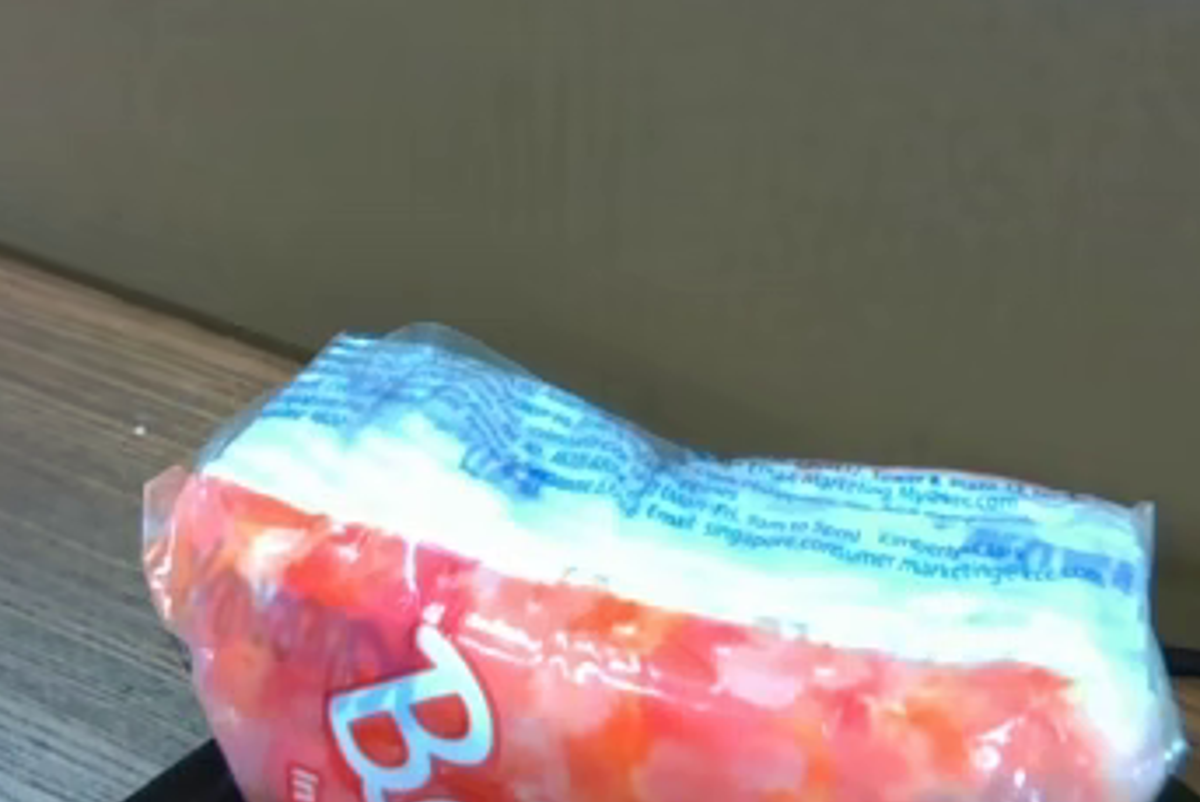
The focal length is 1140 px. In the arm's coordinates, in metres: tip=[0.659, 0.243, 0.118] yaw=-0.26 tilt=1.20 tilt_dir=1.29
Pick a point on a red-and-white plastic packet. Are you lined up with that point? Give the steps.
Red-and-white plastic packet: pixel (669, 709)
Where the gripper would land, going straight down: (669, 752)
Offset right in the picture ≈ -0.001 m
Offset up in the picture ≈ -0.012 m, ignoring height (the point only appears above the landing spot because of the viewpoint)
Picture right, in the arm's axes = (cos(yaw), sin(yaw)) = (cos(-0.26), sin(-0.26)) = (0.966, -0.257)
Picture up, in the arm's axes = (-sin(yaw), cos(yaw)) = (0.257, 0.966)
Move = offset right × picture right + offset up × picture up = -0.001 × (0.966, -0.257) + (-0.012) × (0.257, 0.966) = (-0.004, -0.011) m
Goal = tip + move = (0.659, 0.243) + (-0.004, -0.011) = (0.655, 0.232) m
Distance to move = √((-0.004)² + (-0.011)²) = 0.012 m
Lined up (within 0.02 m)? 0.012 < 0.02, so yes
